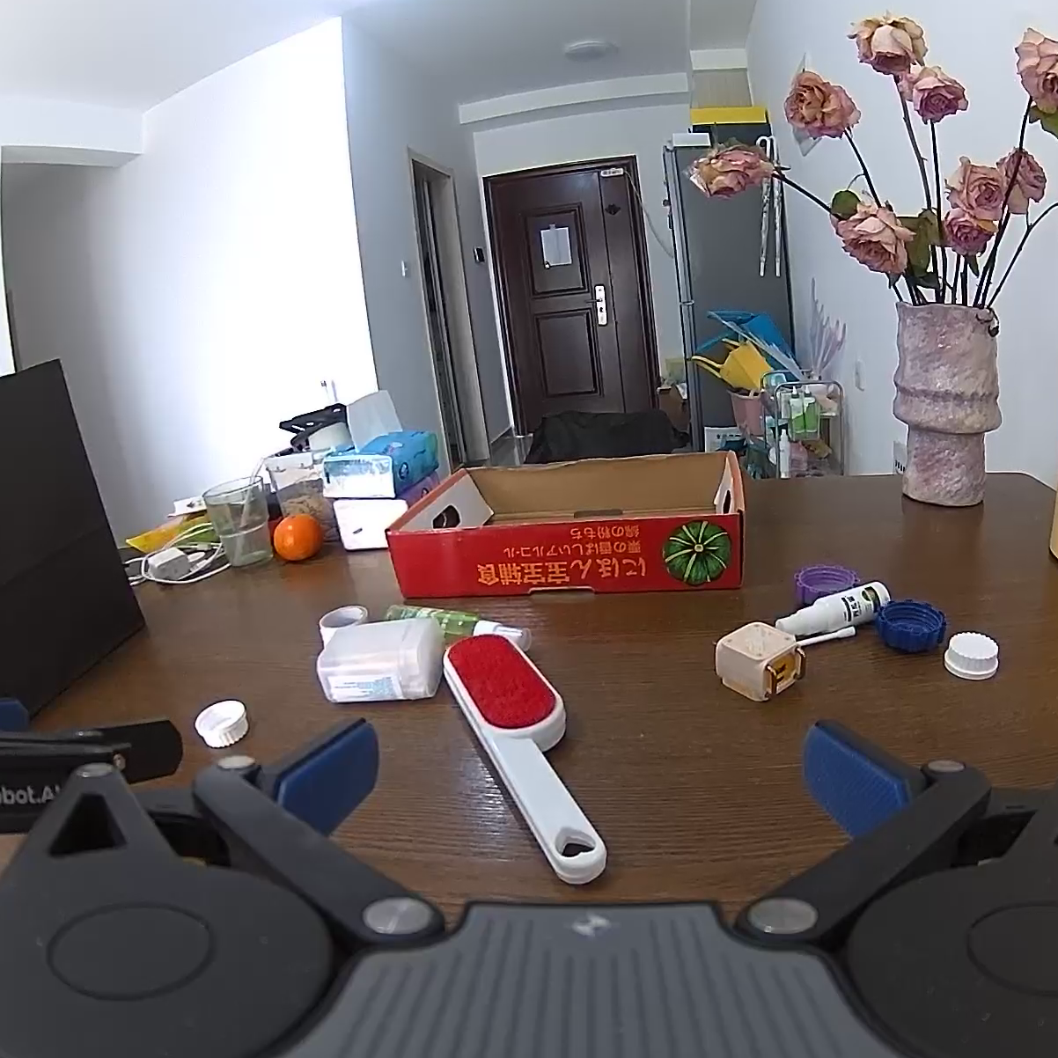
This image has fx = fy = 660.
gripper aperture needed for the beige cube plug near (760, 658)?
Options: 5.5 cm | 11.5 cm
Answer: 5.5 cm
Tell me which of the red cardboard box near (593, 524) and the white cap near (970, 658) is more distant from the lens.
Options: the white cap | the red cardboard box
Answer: the red cardboard box
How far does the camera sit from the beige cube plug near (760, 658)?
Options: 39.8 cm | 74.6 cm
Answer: 39.8 cm
